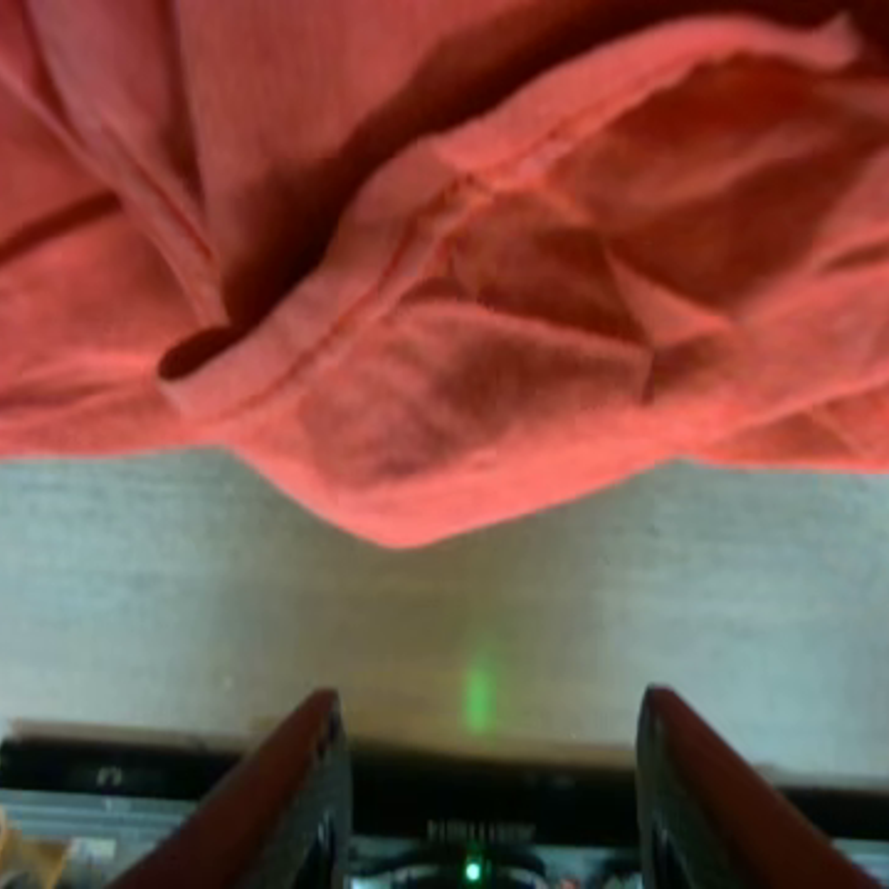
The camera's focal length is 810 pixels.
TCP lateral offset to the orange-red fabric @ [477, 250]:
Left 0.002m.
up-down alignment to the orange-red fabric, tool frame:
Up 0.046m.
